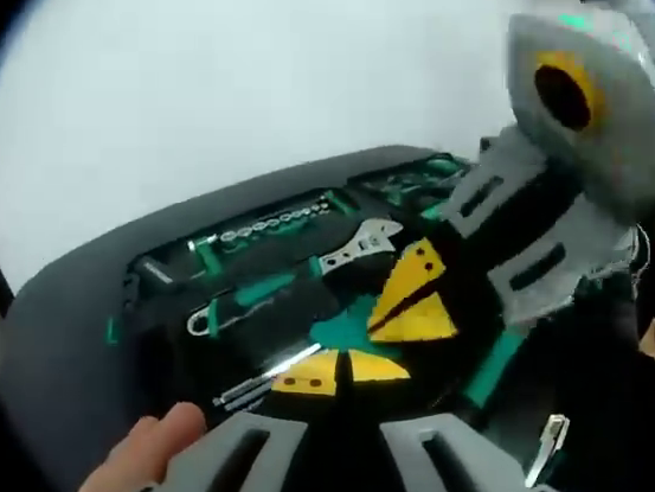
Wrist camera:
the spot at (327, 211) to the spot at (502, 210) depth separation: 19.1 cm.
distance from camera to the spot at (178, 138): 38.5 cm.
the spot at (154, 171) or the spot at (411, 333) in front: The spot at (411, 333).
viewer distance to the spot at (217, 413): 9.8 cm.
the spot at (481, 180) depth estimate: 9.6 cm.
d(the spot at (217, 413), the spot at (481, 180)): 17.1 cm.
